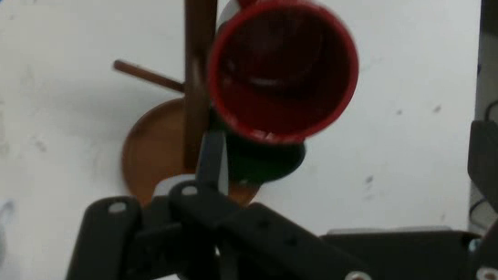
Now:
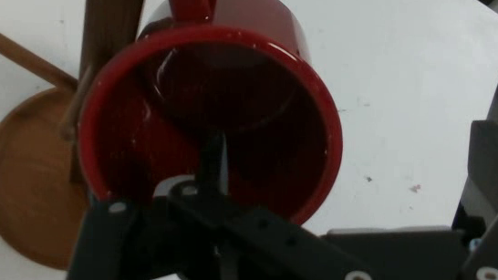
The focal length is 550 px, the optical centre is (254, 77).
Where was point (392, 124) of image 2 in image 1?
[405, 66]
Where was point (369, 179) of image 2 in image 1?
[400, 110]
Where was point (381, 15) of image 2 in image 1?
out of view
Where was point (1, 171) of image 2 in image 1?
[137, 172]
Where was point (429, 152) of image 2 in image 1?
[440, 79]
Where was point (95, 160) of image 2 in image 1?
[221, 101]
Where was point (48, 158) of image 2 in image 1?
[165, 156]
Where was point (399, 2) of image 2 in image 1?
out of view
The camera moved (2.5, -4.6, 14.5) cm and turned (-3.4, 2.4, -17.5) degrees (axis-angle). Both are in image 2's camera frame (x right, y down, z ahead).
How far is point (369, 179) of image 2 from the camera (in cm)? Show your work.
Same point in image 1: (400, 110)
Lens distortion: small
With the camera's turn undone = (400, 110) rotated by (3.4, -2.4, 17.5) degrees = (364, 116)
Disparity in y = 116 - 179 = -63 px
Pixels from centre = 116 - 77 = 39 px
Depth = (focal length × move down - pixels from centre × move ahead) / disparity = (550 × (-4.6) - 39 × 14.5) / (-63) = (-2530 - 565.5) / (-63) = -3095.5 / (-63) = 49.1 cm
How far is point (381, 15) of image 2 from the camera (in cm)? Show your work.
Same point in image 1: out of view, so can't triangulate
Depth by eye ≈ 61.7 cm
